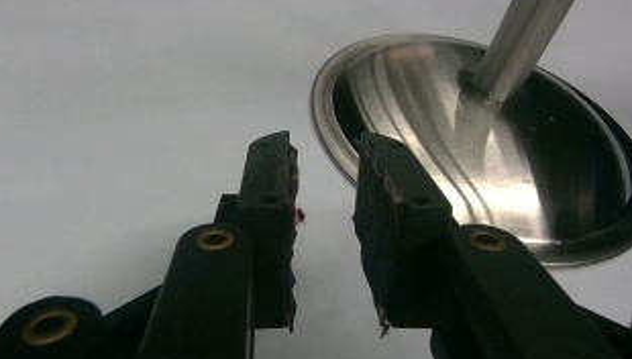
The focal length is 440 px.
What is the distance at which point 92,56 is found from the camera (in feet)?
0.635

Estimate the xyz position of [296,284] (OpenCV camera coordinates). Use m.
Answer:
(-0.006, 0.032, 0.135)

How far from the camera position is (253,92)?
194 millimetres

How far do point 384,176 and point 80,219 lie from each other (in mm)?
103

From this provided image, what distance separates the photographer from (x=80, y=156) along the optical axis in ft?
0.504

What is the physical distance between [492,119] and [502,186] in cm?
3.8

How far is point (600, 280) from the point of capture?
156 mm

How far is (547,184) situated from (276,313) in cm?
14.0

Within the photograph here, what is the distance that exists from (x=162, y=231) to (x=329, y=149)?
0.071 metres

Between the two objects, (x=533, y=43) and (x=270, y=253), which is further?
(x=533, y=43)

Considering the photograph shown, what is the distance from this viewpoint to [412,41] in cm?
23.8

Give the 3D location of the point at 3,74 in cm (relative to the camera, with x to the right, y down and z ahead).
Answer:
(-13.3, -4.4, 17.5)

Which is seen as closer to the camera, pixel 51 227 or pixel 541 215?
pixel 51 227

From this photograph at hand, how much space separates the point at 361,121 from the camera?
18.8cm

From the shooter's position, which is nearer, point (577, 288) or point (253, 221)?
point (253, 221)

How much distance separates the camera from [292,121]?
0.186m

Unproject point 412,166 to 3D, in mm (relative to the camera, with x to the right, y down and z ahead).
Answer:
(19, -3, 88)

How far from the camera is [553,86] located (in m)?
0.222

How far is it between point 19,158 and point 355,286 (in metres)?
0.123

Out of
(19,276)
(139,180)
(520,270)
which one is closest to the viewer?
(520,270)

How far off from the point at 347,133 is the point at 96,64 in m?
0.117

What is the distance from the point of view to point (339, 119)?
185 mm

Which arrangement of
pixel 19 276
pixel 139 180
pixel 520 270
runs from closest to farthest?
pixel 520 270 → pixel 19 276 → pixel 139 180
